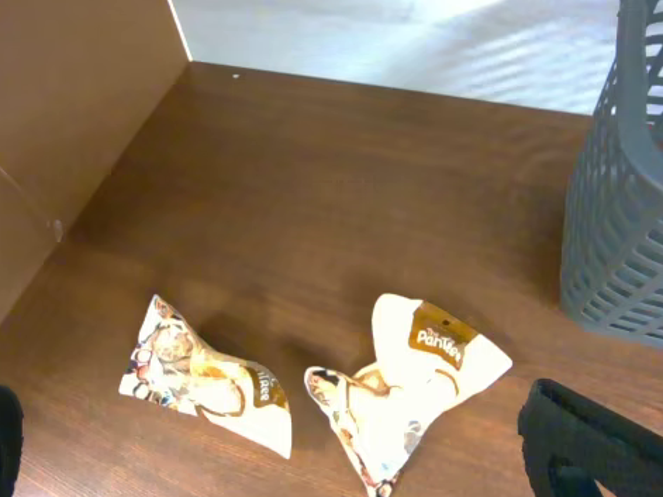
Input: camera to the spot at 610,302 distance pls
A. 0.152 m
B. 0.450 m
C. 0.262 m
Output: B. 0.450 m
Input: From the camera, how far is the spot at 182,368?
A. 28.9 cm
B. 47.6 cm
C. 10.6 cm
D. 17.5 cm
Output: B. 47.6 cm
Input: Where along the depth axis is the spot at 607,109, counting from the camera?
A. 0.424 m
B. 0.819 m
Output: A. 0.424 m
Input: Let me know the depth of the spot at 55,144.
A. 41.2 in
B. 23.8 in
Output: B. 23.8 in
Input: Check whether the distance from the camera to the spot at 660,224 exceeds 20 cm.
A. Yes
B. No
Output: A. Yes
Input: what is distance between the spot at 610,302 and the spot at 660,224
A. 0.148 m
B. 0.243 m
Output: A. 0.148 m
